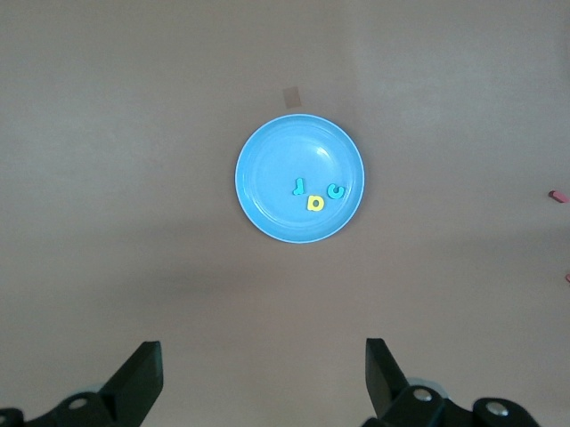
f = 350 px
How far ahead, along the approach direction, is the blue plate at <299, 171> from the gripper fingers in centimeters? Digits only.
39
the move, not forward, that aims the claw at the blue plate at <299, 171> in centimeters? Digits only. Count right and up as positive.
3, 10
